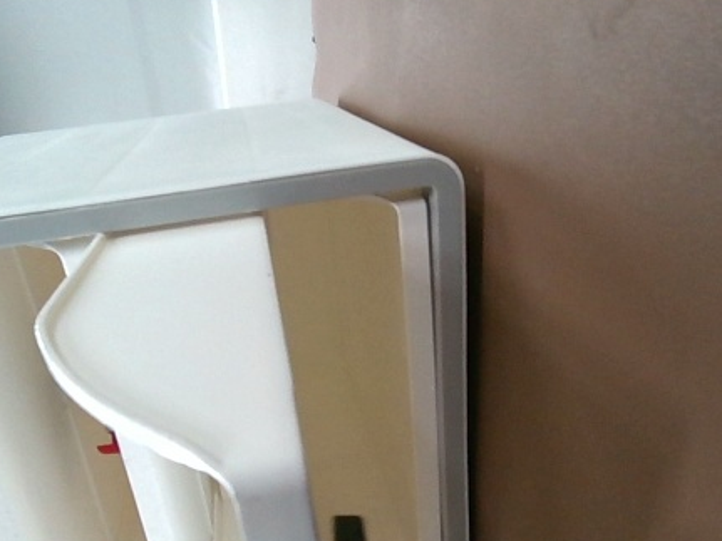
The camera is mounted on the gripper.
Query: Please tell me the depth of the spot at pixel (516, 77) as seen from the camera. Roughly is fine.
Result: Around 23 centimetres.
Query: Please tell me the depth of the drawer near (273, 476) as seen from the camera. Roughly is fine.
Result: Around 11 centimetres.
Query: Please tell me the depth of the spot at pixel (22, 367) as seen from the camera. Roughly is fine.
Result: Around 32 centimetres.
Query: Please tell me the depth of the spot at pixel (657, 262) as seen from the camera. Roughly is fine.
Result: Around 16 centimetres.
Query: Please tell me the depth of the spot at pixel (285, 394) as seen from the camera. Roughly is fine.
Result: Around 12 centimetres.
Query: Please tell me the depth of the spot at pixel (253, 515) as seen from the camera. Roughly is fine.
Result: Around 11 centimetres.
